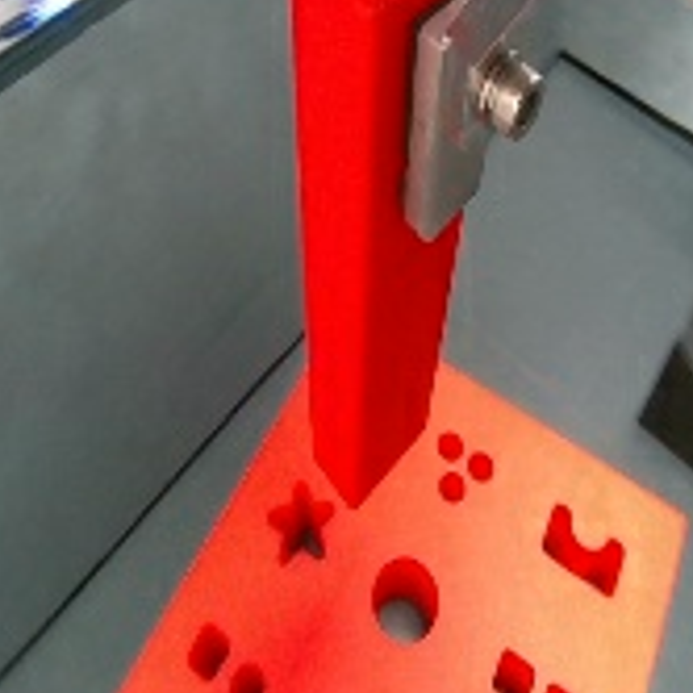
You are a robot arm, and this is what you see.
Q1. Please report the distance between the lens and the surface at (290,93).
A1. 471 mm

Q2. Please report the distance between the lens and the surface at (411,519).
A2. 376 mm

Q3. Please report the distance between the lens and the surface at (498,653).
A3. 343 mm

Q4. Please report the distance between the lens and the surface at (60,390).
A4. 399 mm

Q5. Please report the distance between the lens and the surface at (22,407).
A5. 388 mm

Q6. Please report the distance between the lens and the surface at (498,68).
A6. 111 mm

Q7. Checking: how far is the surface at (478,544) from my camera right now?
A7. 368 mm

